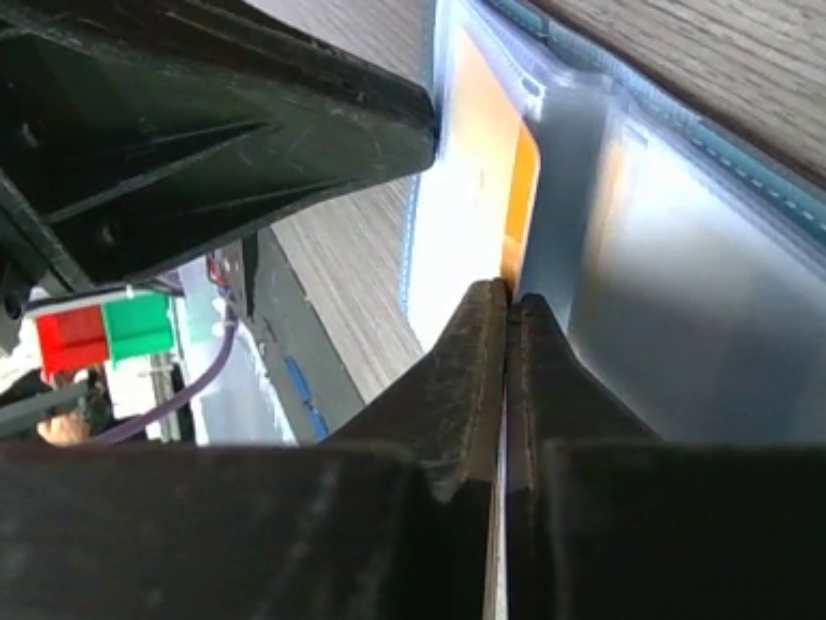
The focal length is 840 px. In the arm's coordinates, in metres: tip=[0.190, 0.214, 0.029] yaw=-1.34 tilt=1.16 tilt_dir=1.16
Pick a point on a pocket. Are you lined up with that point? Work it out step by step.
Pocket: at (490, 149)
Spot straight below the gripper: (591, 284)
Offset right in the picture ≈ -0.016 m
Offset up in the picture ≈ 0.024 m
Picture right, in the arm's axes = (cos(yaw), sin(yaw)) = (cos(-1.34), sin(-1.34)) = (0.229, -0.973)
Picture up, in the arm's axes = (-sin(yaw), cos(yaw)) = (0.973, 0.229)
Move = offset right × picture right + offset up × picture up = -0.016 × (0.229, -0.973) + 0.024 × (0.973, 0.229) = (0.020, 0.021) m
Target = tip + move = (0.190, 0.214) + (0.020, 0.021) = (0.210, 0.235) m
Length of the move = √(0.020² + 0.021²) = 0.029 m
Lined up (within 0.02 m)? 0.029 ≥ 0.02, so no
